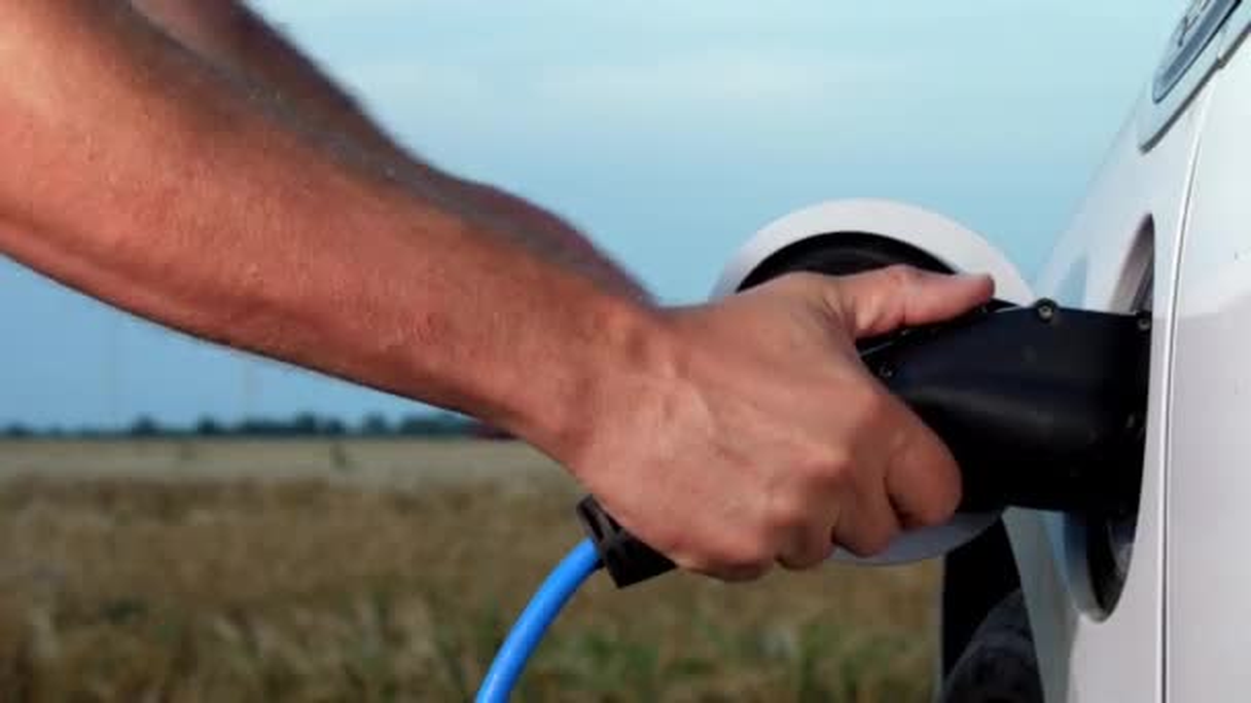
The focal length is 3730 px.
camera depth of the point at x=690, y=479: 1.28 m.
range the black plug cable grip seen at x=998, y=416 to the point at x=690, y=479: 0.14 m.
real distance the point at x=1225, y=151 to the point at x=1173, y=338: 0.07 m.
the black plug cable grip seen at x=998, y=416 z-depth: 1.35 m.
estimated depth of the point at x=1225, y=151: 1.24 m.
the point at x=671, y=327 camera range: 1.29 m.
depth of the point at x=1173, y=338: 1.26 m.
